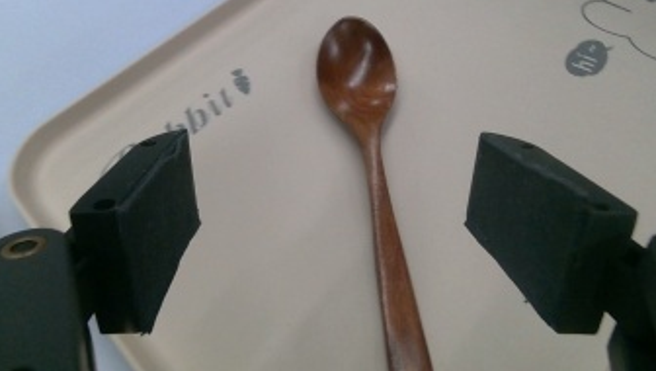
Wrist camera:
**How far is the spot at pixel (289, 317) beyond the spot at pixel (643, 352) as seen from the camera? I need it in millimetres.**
102 mm

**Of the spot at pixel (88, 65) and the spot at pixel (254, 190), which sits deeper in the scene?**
The spot at pixel (88, 65)

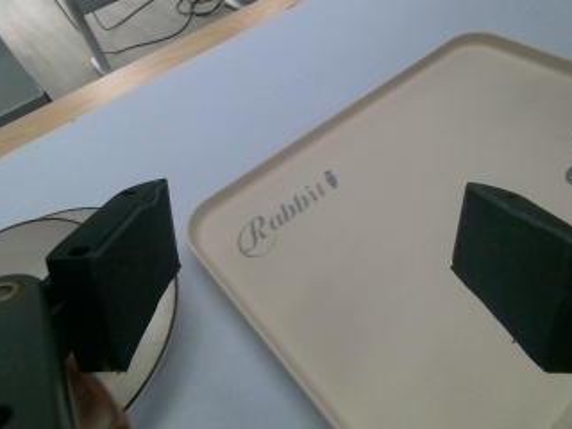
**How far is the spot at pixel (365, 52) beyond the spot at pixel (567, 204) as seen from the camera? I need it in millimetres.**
155 mm

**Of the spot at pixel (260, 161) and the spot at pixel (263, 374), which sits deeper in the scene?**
The spot at pixel (260, 161)

